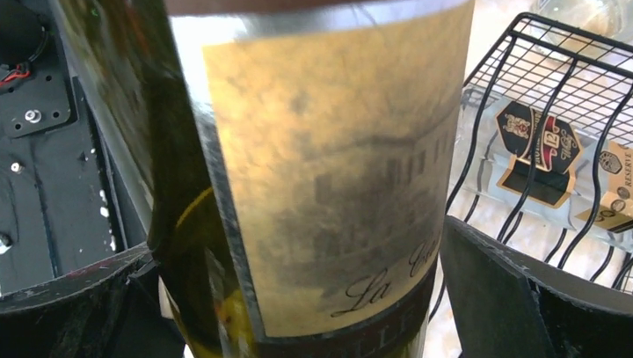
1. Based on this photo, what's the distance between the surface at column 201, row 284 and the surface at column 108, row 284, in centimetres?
2.0
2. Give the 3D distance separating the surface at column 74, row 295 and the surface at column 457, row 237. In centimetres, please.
10.4
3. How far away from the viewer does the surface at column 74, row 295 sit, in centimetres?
7.5
